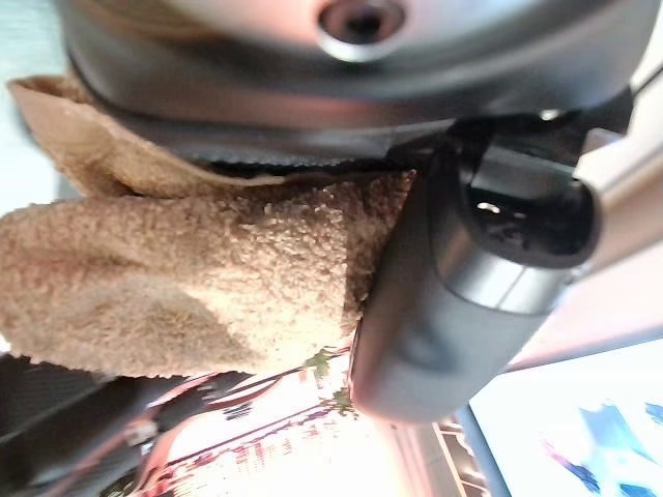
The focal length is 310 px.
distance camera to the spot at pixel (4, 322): 8 centimetres
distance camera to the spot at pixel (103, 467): 17 centimetres
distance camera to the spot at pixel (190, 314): 8 centimetres
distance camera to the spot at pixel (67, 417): 14 centimetres
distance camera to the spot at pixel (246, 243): 7 centimetres
